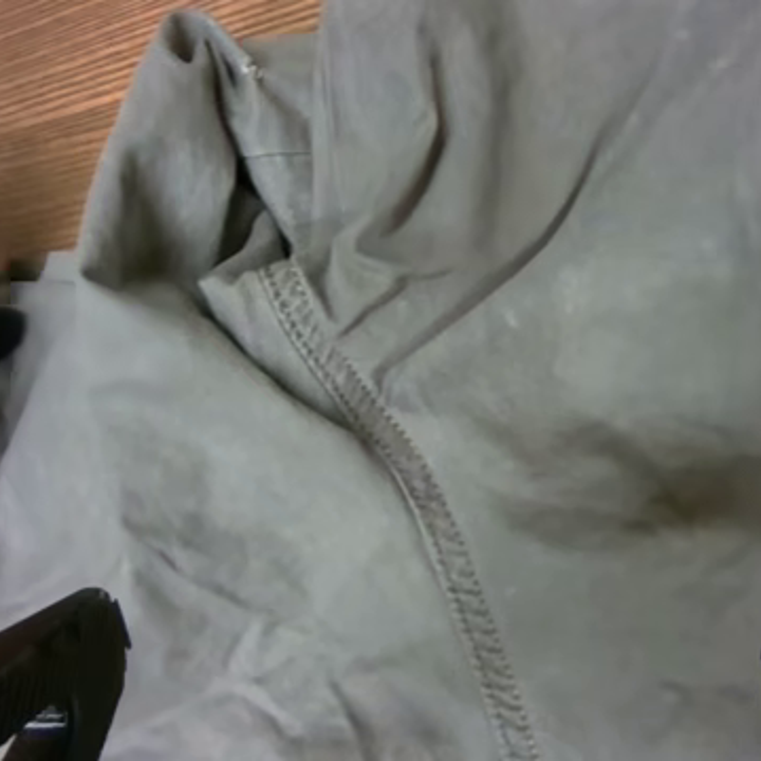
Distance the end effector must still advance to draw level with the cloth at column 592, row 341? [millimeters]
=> ~124 mm.
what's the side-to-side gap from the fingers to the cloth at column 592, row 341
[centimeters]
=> Right by 4 cm.
